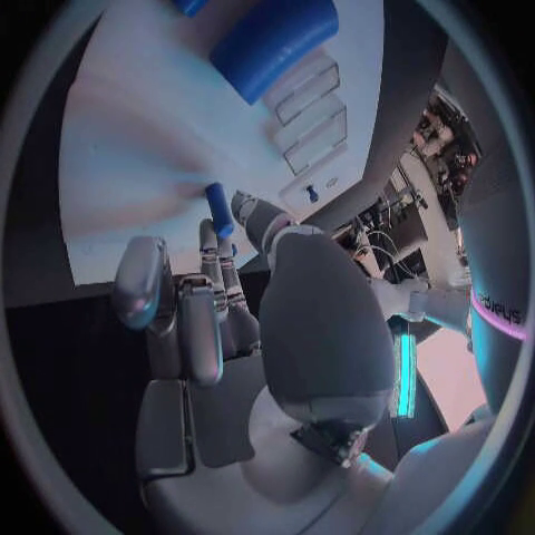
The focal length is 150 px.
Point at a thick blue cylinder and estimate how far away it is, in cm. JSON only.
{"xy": [223, 225], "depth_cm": 11.3}
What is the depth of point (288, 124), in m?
0.10
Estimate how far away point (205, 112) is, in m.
0.07
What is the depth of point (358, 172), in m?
0.24
